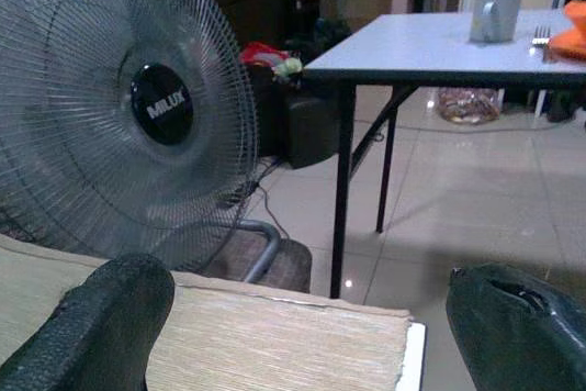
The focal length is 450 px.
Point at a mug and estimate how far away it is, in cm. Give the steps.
Location: (496, 7)
Endpoints: (473, 13), (516, 19)
Apparent span = sqrt((516 - 473)^2 + (19 - 13)^2) = 43 px
Physical span: about 7.3 cm
Depth = focal length * physical span / apparent span = 450 * 7.3 / 43 = 76.4 cm
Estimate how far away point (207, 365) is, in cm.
22.8
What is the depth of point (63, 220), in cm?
44.6
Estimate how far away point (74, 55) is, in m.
0.427
